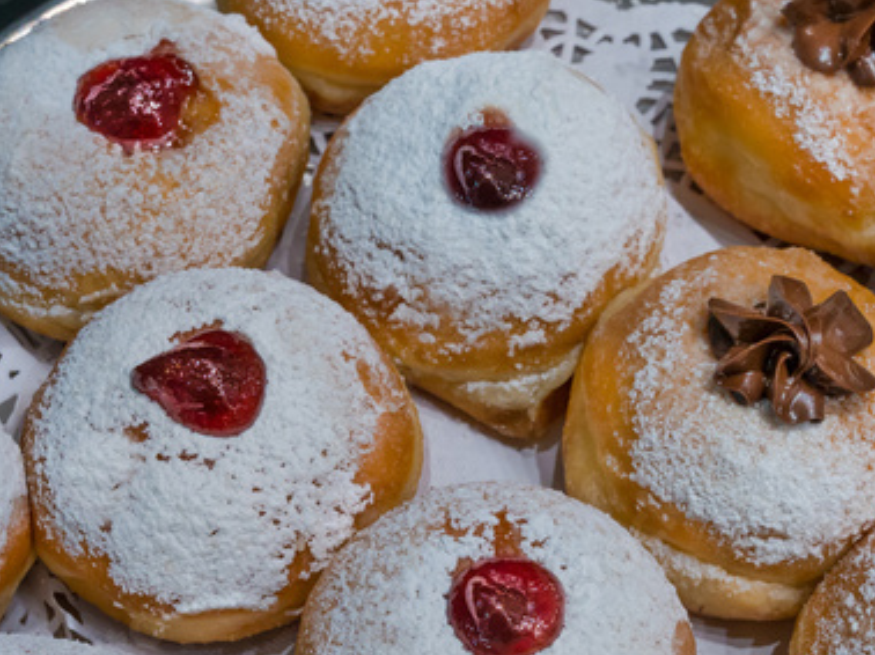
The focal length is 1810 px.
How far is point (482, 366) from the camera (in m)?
0.42
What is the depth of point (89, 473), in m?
0.39
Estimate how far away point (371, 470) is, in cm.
40.1
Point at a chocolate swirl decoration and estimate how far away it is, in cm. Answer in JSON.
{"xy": [790, 350], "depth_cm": 38.6}
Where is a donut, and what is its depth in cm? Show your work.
Pixel: (214, 450)
Edges: (47, 561), (376, 348)
Size in the image = sqrt((376 - 47)^2 + (561 - 348)^2) = 392 px
Actual size ≈ 8.5 cm
Distance = focal length * actual size / size in the image = 1810 * 8.5 / 392 = 39.2 cm
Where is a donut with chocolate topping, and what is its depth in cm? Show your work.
Pixel: (746, 424)
Edges: (649, 545), (857, 285)
Size in the image = sqrt((857 - 649)^2 + (545 - 285)^2) = 333 px
Actual size ≈ 7.3 cm
Distance = focal length * actual size / size in the image = 1810 * 7.3 / 333 = 39.7 cm
